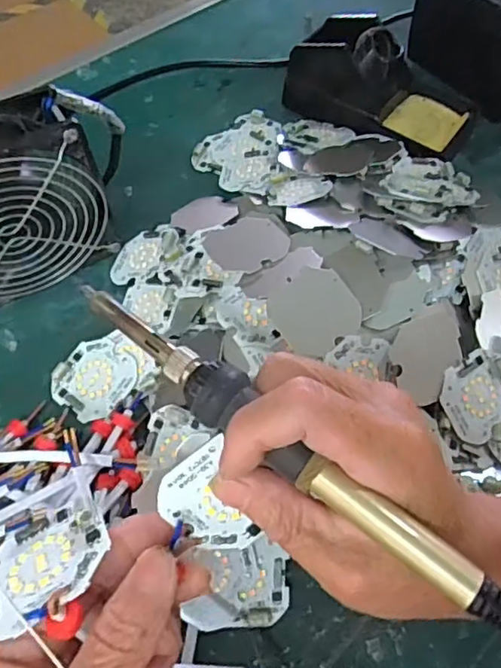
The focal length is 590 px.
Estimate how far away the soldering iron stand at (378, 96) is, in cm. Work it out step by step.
Edges: (289, 53), (473, 115)
Physical size ≈ 15.9 cm
Apparent size = √((473 − 289)² + (115 − 53)²) = 194 px
Depth = focal length × physical size ÷ apparent size = 590 × 15.9 ÷ 194 = 48.4 cm
